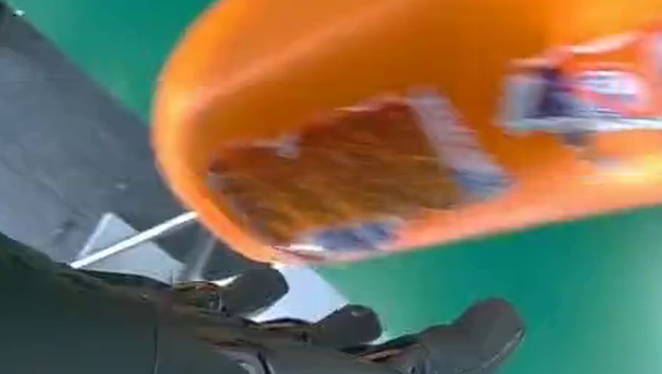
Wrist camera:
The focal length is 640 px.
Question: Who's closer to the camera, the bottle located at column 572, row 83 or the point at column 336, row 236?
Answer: The bottle located at column 572, row 83

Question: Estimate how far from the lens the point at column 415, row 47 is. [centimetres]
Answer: 13.6 cm

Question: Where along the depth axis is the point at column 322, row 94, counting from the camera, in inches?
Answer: 6.0 in

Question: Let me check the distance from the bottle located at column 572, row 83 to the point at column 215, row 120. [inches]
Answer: 3.6 in

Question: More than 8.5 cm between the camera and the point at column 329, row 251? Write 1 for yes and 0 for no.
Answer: 1

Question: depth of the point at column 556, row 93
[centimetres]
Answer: 12.7 cm

